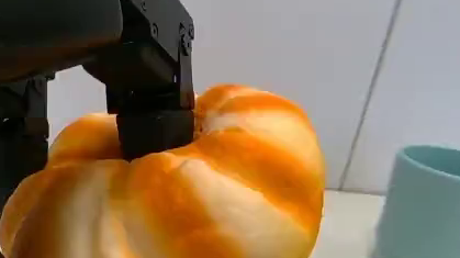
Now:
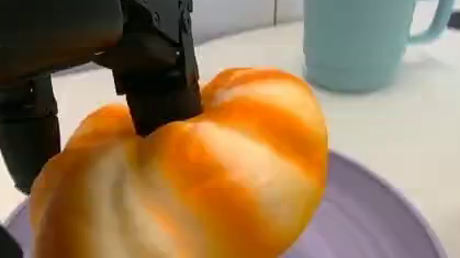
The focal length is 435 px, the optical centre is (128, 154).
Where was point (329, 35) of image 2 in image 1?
[409, 230]
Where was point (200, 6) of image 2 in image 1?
hidden
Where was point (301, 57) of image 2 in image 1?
[370, 234]
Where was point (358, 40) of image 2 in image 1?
[439, 244]
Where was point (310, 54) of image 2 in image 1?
[382, 239]
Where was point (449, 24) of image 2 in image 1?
out of view
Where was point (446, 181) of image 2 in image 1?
out of view
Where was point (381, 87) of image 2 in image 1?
out of view
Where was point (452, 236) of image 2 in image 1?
out of view
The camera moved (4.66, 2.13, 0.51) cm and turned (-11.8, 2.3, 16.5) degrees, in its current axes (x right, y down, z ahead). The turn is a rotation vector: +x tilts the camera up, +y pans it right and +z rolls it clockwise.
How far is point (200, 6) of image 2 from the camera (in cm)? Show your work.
In image 1: hidden, so can't triangulate
Estimated depth ≈ 48.7 cm
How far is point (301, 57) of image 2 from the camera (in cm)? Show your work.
In image 1: (370, 234)
Lens distortion: small
With the camera's turn undone = (370, 234) rotated by (11.8, -2.3, -16.5) degrees = (347, 76)
Disparity in x = 347 - 301 = 46 px
Pixels from centre = 347 - 128 = 219 px
Depth = (focal length * move right - pixels from centre * move ahead) / disparity = (435 * 4.66 - 219 * 0.51) / 46 = (2027.1 - 111.69) / 46 = 1915.41 / 46 = 41.6 cm
